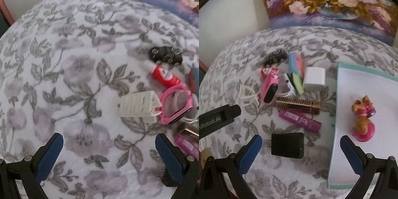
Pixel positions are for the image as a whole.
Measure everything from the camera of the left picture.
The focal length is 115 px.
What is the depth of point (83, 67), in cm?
20.0
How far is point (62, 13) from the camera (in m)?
0.266
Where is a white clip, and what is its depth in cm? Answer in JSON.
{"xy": [138, 105], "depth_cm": 13.7}
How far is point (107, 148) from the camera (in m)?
0.162
